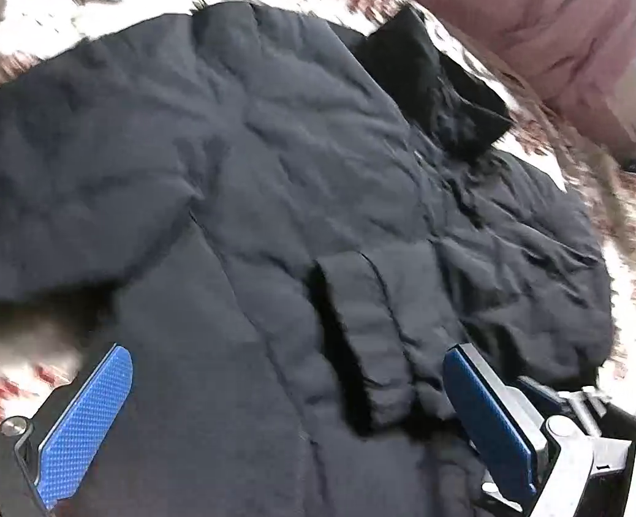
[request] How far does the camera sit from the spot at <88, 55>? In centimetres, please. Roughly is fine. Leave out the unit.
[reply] 18
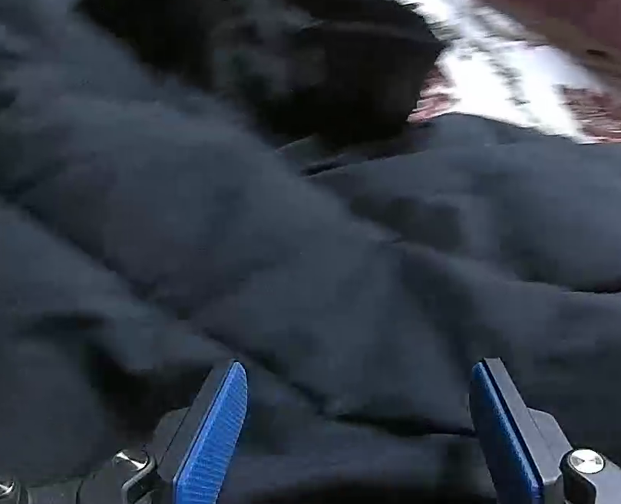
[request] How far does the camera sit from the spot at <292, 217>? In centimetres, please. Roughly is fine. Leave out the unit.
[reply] 17
